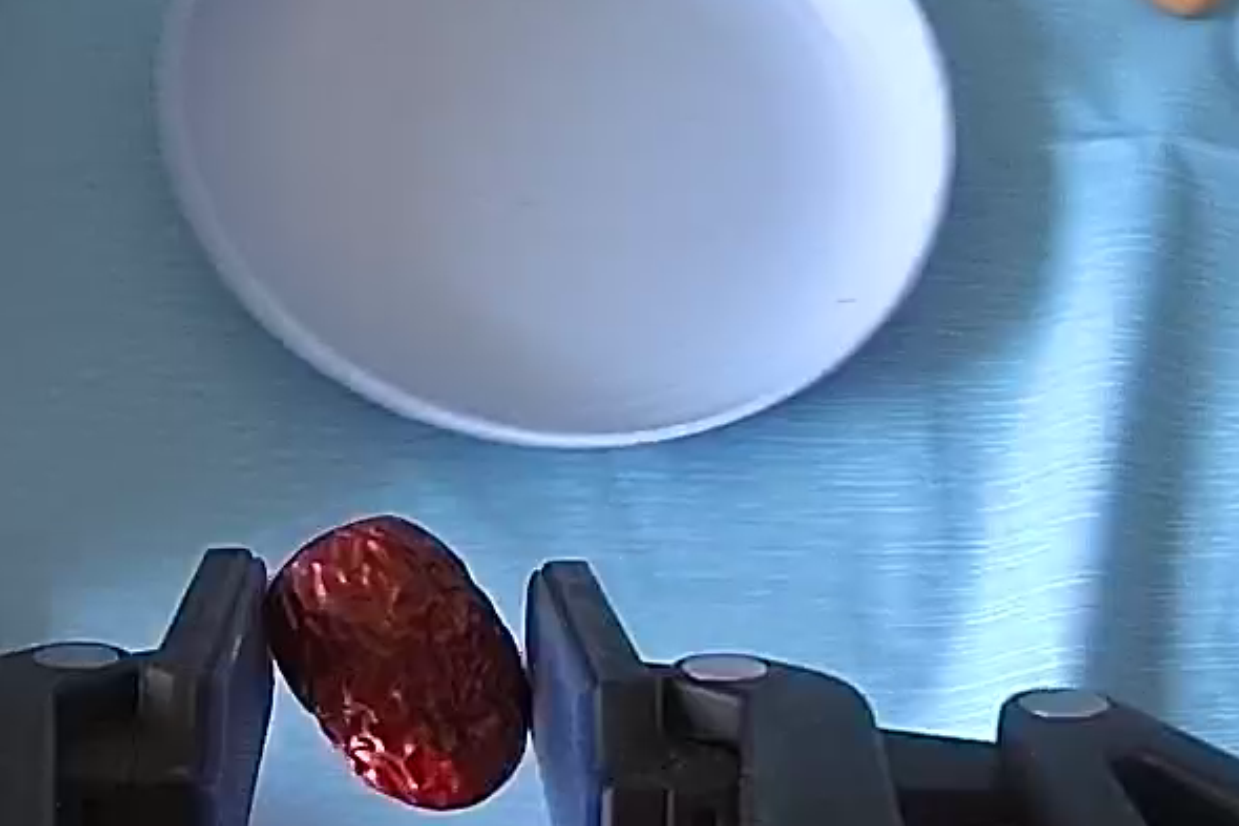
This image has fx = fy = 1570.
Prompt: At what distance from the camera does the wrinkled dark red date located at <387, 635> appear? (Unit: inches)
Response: It's about 5.3 inches away.

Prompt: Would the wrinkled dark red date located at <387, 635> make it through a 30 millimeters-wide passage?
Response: Yes.

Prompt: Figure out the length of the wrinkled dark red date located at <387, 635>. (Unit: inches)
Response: Maybe 1.1 inches.

